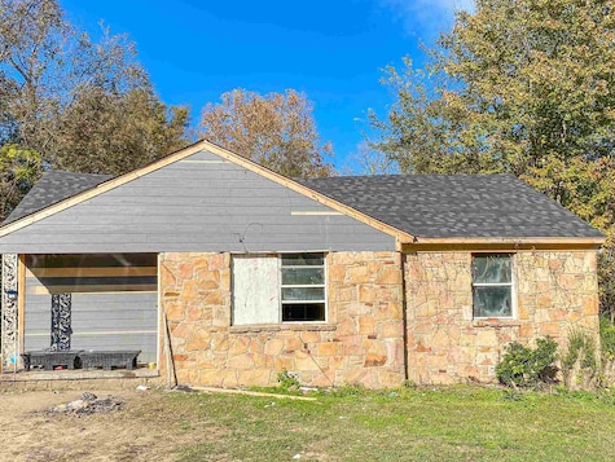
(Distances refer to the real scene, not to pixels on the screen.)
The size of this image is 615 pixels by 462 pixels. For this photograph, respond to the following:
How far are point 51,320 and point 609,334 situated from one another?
11.8 meters

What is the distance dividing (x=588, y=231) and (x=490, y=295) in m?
2.52

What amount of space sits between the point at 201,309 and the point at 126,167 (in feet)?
66.1

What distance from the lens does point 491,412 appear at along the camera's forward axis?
364 inches

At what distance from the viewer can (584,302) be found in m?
12.4

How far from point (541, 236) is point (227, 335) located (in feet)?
21.8

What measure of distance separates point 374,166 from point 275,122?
730cm

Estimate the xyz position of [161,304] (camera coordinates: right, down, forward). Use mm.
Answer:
(-2793, 1408, 11147)

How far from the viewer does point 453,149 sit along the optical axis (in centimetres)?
2779

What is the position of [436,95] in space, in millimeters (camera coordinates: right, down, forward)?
(6342, -6674, 29541)

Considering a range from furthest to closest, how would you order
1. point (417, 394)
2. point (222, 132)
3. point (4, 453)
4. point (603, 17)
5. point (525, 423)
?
point (222, 132) → point (603, 17) → point (417, 394) → point (525, 423) → point (4, 453)

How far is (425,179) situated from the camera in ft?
52.7

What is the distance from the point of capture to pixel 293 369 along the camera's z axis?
1124 centimetres

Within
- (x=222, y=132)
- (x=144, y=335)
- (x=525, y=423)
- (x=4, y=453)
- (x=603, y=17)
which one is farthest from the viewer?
(x=222, y=132)

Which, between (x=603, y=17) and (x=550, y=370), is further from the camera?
(x=603, y=17)

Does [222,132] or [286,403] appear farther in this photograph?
[222,132]

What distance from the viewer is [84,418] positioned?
865 cm

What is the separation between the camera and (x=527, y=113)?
23.9 meters

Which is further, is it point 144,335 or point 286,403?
point 144,335

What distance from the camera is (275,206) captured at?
1168cm

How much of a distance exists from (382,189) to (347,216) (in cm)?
359

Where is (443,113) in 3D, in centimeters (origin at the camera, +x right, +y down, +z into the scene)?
(644, -559, 2855)

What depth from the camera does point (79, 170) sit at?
27437mm
